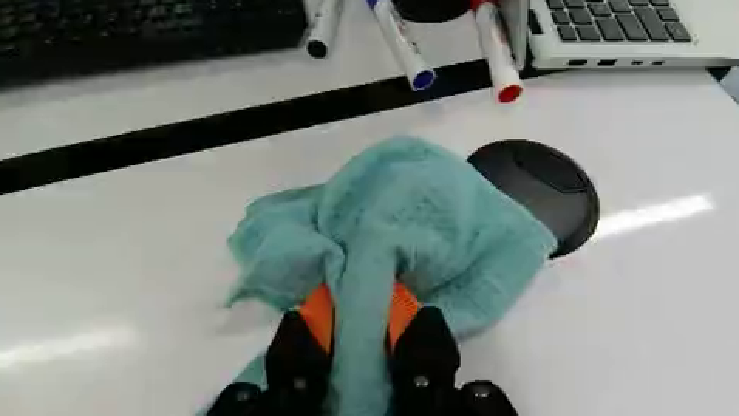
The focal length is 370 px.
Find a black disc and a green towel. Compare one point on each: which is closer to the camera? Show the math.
Black disc: at (534, 173), depth ≈ 24.5 cm
Green towel: at (421, 186), depth ≈ 17.5 cm
Depths: 17.5 < 24.5
Closer: green towel
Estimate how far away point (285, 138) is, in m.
0.27
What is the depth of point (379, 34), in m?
0.30
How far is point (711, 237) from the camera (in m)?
0.23
